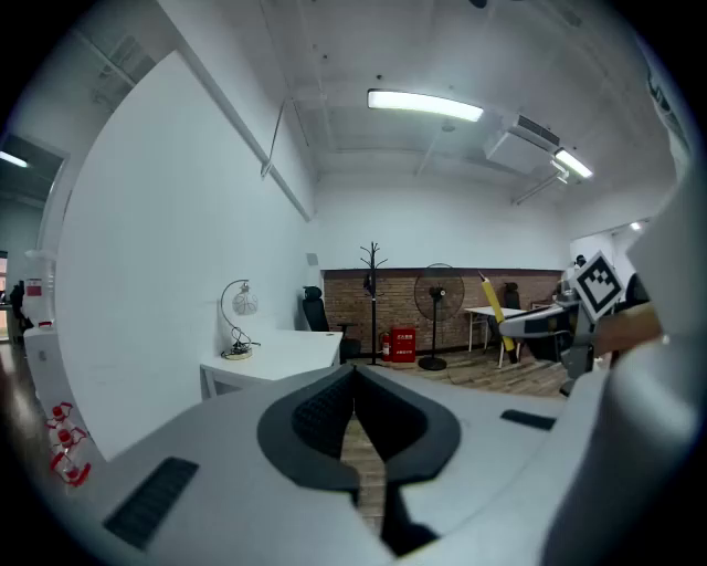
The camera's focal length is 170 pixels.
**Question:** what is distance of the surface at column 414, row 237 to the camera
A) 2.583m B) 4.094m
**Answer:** A

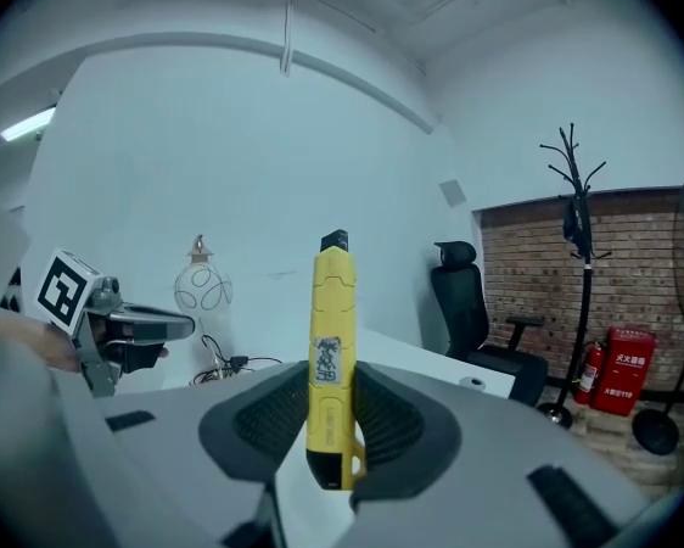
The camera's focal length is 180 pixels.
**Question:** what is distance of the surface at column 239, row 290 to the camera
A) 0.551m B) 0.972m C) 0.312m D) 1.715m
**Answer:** A

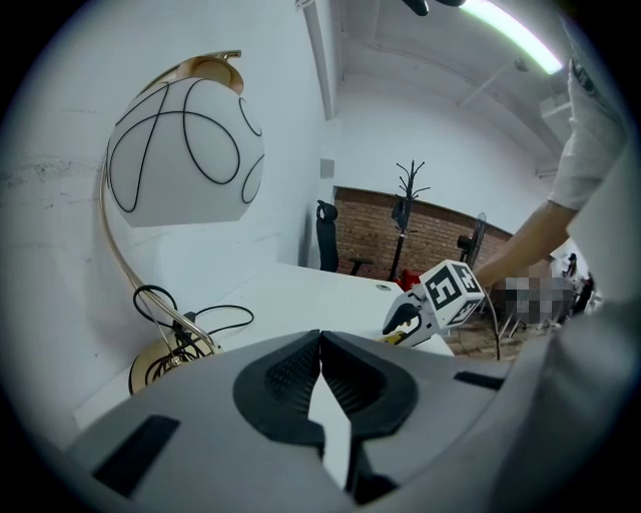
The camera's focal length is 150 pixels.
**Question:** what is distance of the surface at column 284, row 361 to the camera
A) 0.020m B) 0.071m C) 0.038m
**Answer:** B

